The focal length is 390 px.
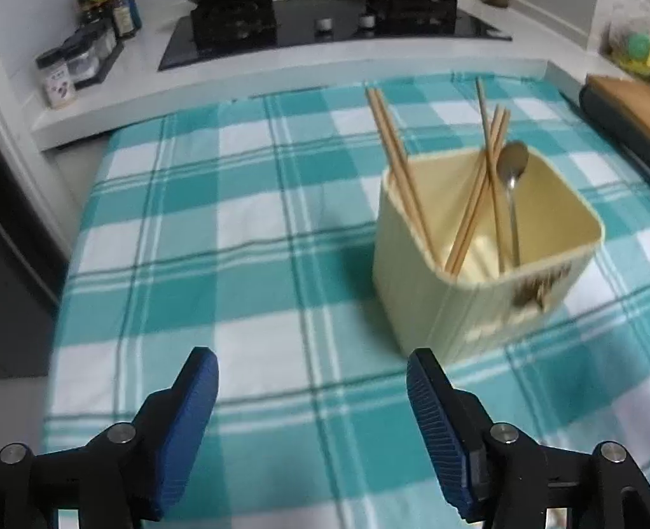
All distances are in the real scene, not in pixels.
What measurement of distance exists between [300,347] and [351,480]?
4.81 inches

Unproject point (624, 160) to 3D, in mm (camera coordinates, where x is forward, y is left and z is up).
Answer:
(517, -522, 175)

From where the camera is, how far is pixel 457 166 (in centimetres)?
31.2

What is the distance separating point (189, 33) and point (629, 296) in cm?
94.0

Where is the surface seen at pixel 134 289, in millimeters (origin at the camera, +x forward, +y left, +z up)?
(377, 199, -27)

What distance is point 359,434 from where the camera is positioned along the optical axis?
0.28 meters

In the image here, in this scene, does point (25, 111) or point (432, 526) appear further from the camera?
point (25, 111)

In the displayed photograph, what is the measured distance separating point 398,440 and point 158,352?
0.22 m

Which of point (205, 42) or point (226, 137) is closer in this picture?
point (226, 137)

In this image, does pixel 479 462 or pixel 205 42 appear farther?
pixel 205 42

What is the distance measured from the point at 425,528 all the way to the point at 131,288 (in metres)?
0.35

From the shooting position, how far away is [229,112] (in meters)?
0.59

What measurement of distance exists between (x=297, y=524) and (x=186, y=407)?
21.6cm

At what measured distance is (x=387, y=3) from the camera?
75.0 centimetres

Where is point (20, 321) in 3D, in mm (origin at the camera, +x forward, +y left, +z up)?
(799, 799, -155)

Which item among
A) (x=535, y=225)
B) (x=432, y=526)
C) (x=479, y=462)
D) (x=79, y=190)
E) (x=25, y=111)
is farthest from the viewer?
(x=79, y=190)

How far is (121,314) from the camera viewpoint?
0.36 metres

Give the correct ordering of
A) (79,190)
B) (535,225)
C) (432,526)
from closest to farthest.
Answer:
(432,526) < (535,225) < (79,190)

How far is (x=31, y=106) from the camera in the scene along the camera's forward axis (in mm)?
526

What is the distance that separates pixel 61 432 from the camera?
27.3 cm

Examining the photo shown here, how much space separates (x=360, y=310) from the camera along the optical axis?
35.7 centimetres

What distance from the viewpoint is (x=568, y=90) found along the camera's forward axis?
0.61 meters

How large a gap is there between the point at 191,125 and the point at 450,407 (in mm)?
594
